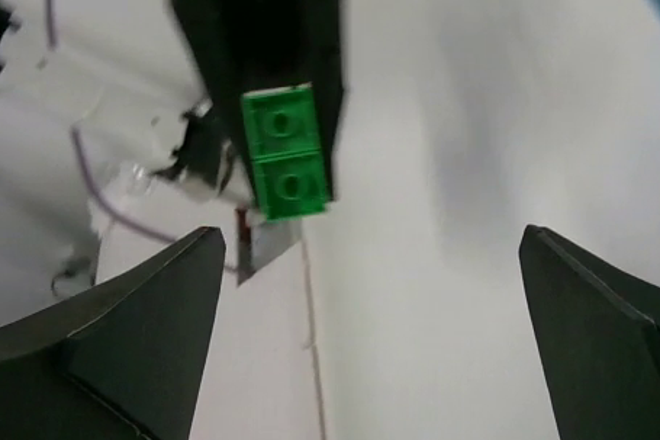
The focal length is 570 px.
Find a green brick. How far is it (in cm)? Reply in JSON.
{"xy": [292, 188], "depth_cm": 29.0}
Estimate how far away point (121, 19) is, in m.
0.923
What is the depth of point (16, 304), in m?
1.549
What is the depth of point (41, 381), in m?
0.068
